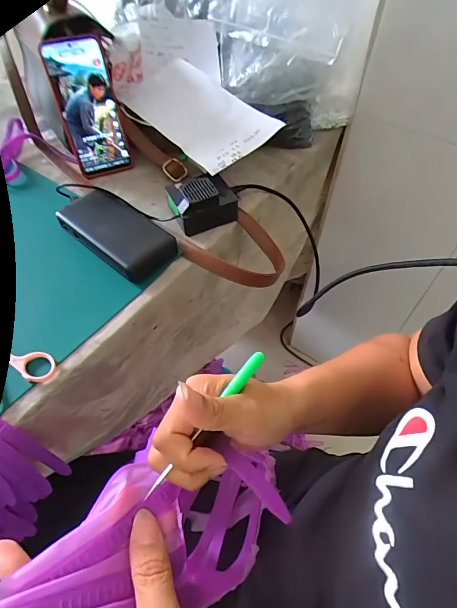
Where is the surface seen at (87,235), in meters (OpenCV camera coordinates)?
(-0.169, -0.082, 0.445)

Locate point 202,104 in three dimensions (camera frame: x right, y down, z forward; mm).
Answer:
(-38, -289, 539)

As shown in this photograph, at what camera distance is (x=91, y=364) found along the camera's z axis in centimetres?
37.3

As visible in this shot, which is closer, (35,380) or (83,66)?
(35,380)

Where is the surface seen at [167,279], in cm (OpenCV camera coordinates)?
(-7.1, -2.9, 43.3)

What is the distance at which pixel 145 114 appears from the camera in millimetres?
535

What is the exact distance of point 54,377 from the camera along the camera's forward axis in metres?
0.352

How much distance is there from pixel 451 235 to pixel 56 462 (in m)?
0.807

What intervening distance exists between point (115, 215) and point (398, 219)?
58.1 centimetres

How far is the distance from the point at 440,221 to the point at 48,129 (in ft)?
2.458

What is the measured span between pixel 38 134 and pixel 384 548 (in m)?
0.697

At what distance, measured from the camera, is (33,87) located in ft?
2.001

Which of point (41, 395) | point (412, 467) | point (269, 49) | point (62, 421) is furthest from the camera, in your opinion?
point (269, 49)

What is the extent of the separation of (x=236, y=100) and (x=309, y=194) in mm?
225

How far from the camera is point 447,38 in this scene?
482mm

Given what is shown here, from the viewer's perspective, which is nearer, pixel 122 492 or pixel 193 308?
pixel 122 492

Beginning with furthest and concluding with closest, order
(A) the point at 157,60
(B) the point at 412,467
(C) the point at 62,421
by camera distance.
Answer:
(A) the point at 157,60 > (C) the point at 62,421 > (B) the point at 412,467

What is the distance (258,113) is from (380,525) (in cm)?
50.2

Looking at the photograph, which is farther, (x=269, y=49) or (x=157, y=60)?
(x=157, y=60)

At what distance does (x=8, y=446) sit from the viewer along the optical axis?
322 millimetres

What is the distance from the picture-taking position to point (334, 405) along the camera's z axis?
32.4 cm

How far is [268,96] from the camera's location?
0.551 metres

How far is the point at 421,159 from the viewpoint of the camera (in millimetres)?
639
